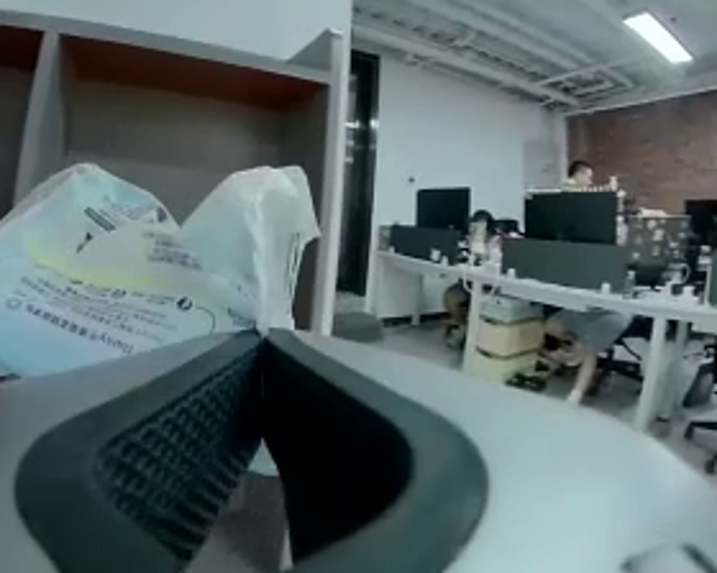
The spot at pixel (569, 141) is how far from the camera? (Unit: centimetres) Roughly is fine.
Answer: Depth: 485 cm.
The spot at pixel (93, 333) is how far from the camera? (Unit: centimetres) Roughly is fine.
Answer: Depth: 11 cm.
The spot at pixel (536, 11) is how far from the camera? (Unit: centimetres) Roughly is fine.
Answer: Depth: 271 cm.
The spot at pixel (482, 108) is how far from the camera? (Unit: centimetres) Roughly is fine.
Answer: Depth: 402 cm.
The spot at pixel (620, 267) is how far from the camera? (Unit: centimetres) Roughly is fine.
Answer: Depth: 203 cm.
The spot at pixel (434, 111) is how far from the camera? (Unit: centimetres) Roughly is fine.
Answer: Depth: 370 cm.
